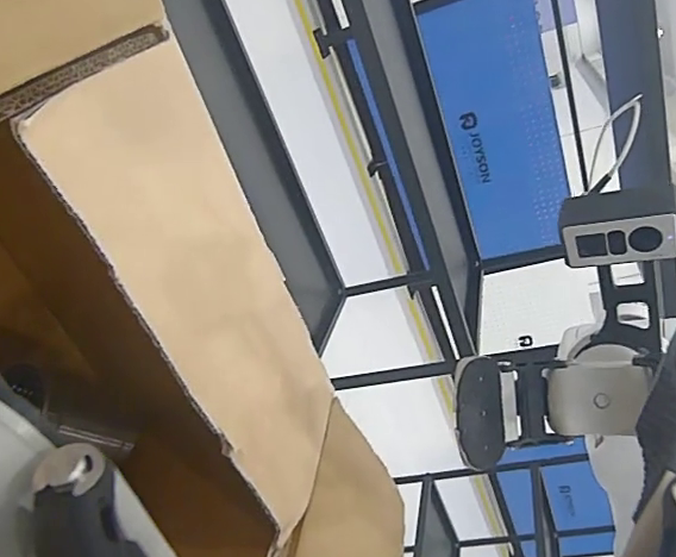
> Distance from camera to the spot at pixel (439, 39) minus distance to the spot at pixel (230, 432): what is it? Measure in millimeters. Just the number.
2496
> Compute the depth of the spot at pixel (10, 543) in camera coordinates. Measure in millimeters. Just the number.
81
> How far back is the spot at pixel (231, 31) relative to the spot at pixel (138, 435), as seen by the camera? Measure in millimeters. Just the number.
835
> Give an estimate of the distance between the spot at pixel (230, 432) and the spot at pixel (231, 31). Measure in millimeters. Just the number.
1100
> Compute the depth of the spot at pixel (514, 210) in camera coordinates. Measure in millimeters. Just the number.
3075
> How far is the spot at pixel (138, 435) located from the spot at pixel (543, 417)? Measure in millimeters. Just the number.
237
